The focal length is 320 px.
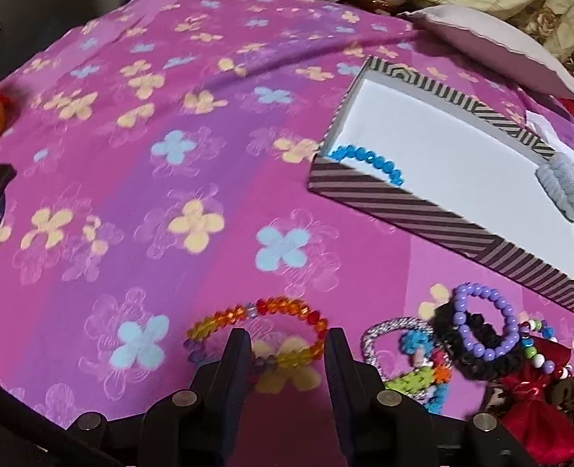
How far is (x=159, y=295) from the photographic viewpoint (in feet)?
0.610

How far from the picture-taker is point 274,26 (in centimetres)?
46.3

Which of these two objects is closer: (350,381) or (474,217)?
(350,381)

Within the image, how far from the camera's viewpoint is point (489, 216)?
0.866 feet

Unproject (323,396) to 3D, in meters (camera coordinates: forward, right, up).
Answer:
(0.164, 0.021, -0.092)

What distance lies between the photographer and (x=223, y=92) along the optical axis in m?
0.313

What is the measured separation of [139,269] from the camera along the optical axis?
0.635ft

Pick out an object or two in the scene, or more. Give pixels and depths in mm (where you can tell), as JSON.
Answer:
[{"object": "orange-yellow bead bracelet", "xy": [258, 322]}, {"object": "grey scrunchie", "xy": [562, 184]}, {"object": "pink pillow", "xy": [491, 45], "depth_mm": 423}, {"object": "blue bead bracelet", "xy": [369, 159]}, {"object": "purple bead bracelet", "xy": [484, 320]}, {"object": "red bow", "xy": [536, 417], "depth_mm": 128}]

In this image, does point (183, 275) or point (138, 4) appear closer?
point (183, 275)

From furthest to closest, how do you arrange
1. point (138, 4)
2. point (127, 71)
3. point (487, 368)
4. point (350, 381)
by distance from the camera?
point (138, 4), point (127, 71), point (487, 368), point (350, 381)

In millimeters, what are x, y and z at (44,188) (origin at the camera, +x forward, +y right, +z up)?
(220, -212, 44)

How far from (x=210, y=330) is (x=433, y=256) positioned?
0.564 feet

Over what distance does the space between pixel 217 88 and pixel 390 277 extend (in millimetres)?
256

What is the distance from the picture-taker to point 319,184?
237 mm

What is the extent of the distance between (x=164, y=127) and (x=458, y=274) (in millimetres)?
283

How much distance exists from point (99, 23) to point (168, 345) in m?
0.613

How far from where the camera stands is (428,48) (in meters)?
0.514

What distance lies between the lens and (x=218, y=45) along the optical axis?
1.294 feet
